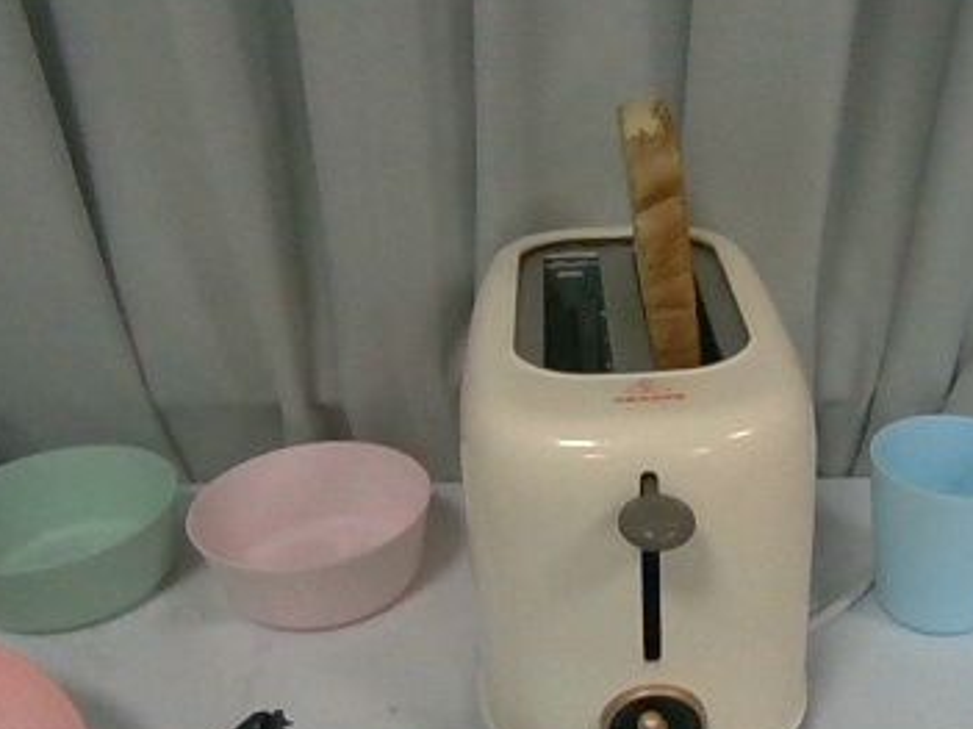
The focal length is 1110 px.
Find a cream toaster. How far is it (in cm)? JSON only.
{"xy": [638, 497], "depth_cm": 35.1}
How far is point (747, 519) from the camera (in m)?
0.372
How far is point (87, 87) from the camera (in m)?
0.507
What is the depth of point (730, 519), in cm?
37.0
